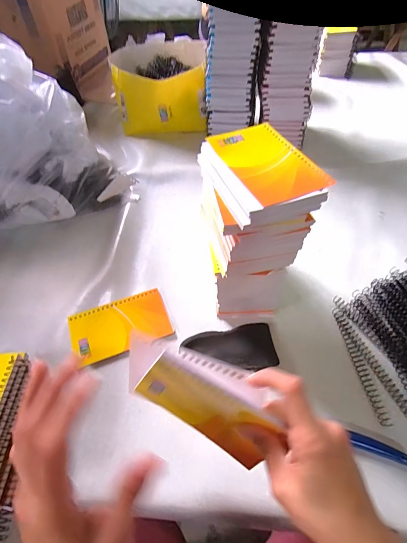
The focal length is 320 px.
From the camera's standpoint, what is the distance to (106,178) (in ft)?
1.978

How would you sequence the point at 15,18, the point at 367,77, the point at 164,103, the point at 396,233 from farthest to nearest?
the point at 367,77 > the point at 15,18 > the point at 164,103 > the point at 396,233

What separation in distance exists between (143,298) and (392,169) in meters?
0.559

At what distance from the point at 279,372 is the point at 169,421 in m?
0.187

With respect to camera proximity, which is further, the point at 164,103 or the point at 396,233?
the point at 164,103

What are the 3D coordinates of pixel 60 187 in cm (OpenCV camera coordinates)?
(-24.8, -14.6, 54.8)

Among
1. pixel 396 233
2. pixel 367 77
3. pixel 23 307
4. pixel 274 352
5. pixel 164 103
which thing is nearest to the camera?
pixel 274 352

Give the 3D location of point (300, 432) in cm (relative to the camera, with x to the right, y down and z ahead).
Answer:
(6.8, 11.3, 22.1)

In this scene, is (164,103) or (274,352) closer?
(274,352)

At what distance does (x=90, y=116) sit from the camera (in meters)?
0.833

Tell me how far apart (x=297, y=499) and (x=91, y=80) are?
1.120 metres

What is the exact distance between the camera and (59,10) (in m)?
0.779

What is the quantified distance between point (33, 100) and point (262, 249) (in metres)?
0.455

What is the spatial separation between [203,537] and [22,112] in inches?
43.69

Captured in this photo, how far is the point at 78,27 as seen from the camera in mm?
860

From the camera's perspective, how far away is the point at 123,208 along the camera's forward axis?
0.599m

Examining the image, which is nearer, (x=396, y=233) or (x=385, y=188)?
(x=396, y=233)

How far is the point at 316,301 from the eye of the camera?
44.9cm

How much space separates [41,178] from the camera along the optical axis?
0.528 meters

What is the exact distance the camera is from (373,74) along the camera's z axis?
912 millimetres

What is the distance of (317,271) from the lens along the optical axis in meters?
0.489

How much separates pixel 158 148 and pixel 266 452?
648 millimetres

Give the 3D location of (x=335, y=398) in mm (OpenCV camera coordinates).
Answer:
(151, 146, 364)
